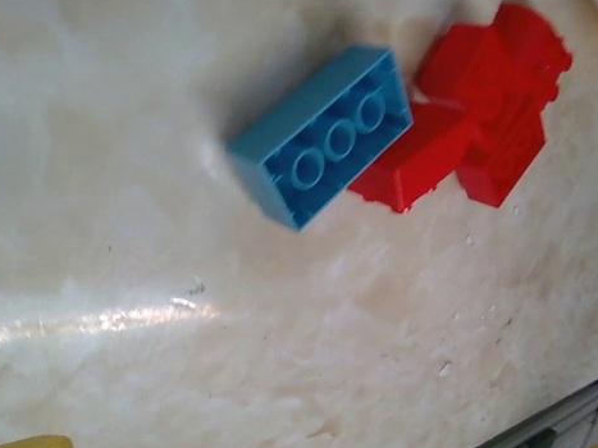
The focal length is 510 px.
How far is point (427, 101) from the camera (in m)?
0.220
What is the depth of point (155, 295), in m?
0.172
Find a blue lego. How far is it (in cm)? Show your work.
Position in the image: (318, 140)
Endpoints: (254, 195), (399, 76)
Apparent size = sqrt((399 - 254)^2 + (195 - 76)^2) = 188 px
Physical size: about 6.6 cm
Depth = focal length * physical size / apparent size = 510 * 6.6 / 188 = 17.9 cm
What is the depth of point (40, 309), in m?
0.148
